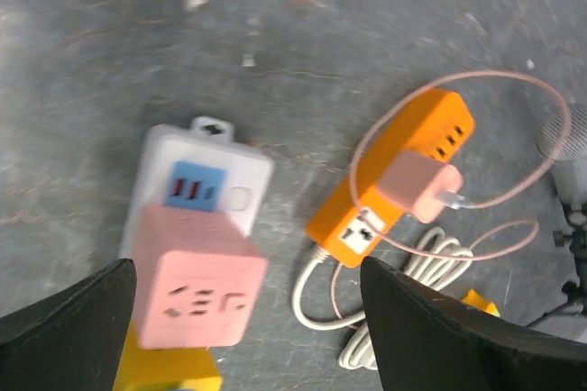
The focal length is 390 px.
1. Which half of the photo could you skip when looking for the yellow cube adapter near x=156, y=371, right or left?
right
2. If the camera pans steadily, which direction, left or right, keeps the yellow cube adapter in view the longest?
left
